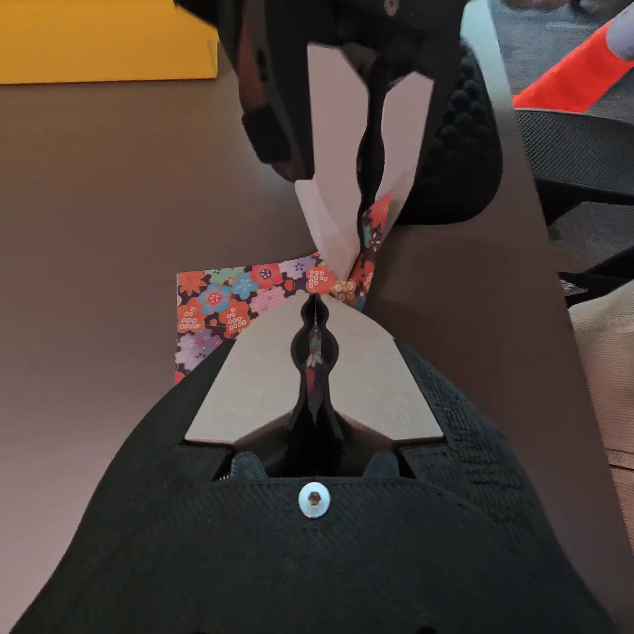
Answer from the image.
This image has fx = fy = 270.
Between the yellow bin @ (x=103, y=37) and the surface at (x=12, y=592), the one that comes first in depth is the surface at (x=12, y=592).
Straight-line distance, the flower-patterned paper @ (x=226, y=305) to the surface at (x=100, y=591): 13.3 centimeters.
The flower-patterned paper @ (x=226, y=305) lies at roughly 16.2 centimeters from the camera.
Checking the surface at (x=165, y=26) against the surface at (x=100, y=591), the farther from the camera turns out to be the surface at (x=165, y=26).
